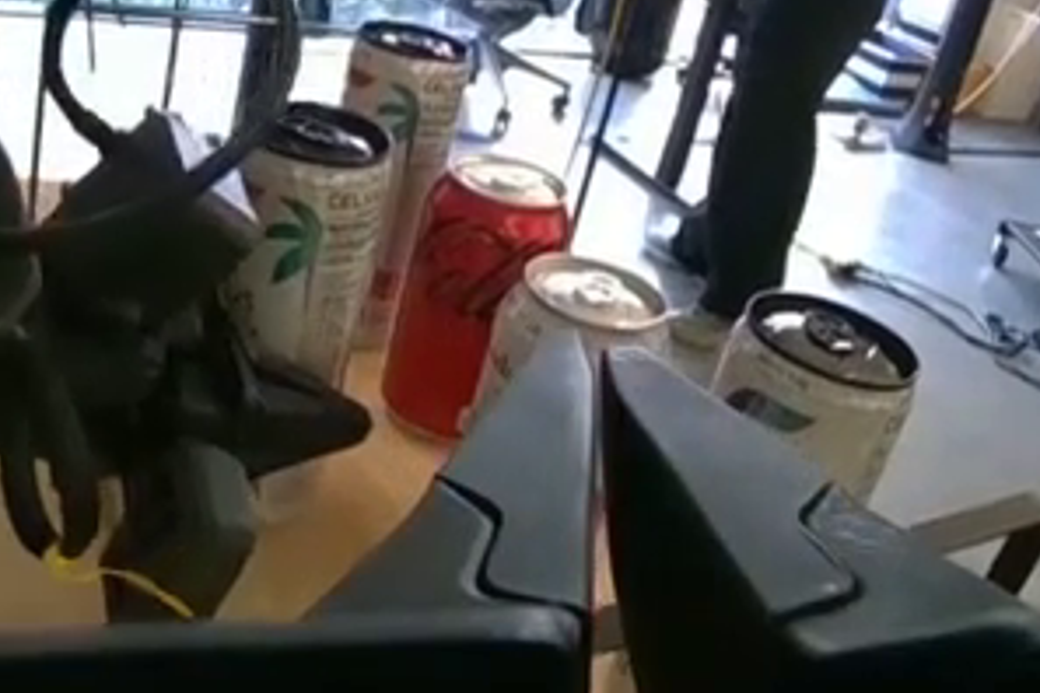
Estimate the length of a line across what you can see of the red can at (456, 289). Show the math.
Actual span ≈ 12.9 cm
Opposite edges: (388, 410), (529, 164)
Span in pixels = √((529 − 388)² + (410 − 164)²) = 284 px
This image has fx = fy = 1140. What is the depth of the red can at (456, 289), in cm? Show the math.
Depth = focal length × actual span ÷ span in pixels = 1140 × 12.9 ÷ 284 = 51.8 cm
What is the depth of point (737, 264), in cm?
268.5
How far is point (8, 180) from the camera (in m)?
0.254
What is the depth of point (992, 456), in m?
2.497
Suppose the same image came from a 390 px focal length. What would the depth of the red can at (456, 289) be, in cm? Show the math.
Depth = focal length × actual span ÷ span in pixels = 390 × 12.9 ÷ 284 = 17.7 cm
